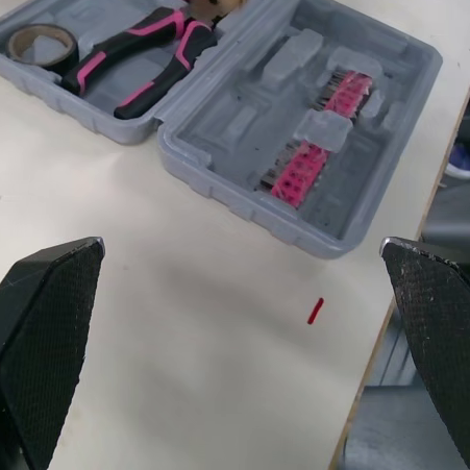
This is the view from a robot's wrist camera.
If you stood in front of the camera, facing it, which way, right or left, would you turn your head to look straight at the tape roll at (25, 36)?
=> Right.
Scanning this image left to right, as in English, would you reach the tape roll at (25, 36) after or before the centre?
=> Before.
